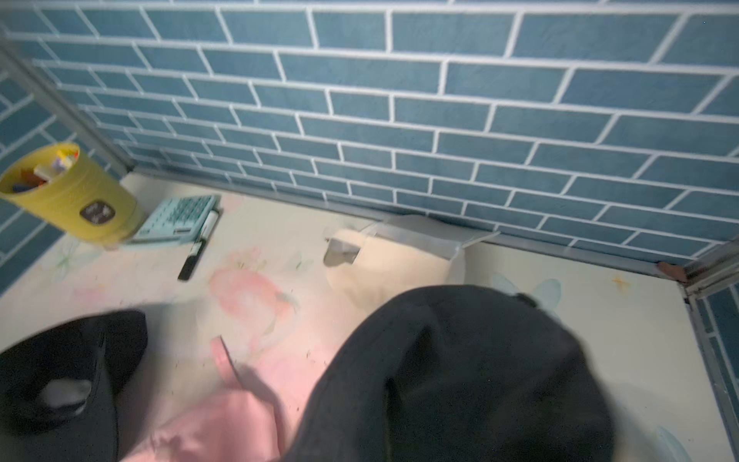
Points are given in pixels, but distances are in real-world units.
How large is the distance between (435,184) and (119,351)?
1.697ft

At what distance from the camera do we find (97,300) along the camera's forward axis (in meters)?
0.46

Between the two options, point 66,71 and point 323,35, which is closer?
point 323,35

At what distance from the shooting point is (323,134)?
42.6 centimetres

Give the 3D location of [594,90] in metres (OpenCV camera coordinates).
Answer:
(0.232, -0.146, 0.272)

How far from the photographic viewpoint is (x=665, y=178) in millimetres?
318

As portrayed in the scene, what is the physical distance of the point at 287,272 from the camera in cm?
46.1

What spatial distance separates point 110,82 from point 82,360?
450 mm

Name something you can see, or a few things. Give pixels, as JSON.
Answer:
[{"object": "cap", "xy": [460, 379]}]

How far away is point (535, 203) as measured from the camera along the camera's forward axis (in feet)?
1.34

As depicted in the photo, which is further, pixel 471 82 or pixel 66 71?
pixel 66 71

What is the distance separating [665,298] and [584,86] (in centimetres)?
34.0

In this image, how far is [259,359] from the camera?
38.6cm

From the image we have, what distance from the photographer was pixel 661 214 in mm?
357

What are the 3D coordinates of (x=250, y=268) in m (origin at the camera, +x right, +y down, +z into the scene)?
(-0.222, 0.049, 0.471)

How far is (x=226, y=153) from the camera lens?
21.21 inches

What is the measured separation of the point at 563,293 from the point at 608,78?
0.28 m

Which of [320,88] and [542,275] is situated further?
[542,275]
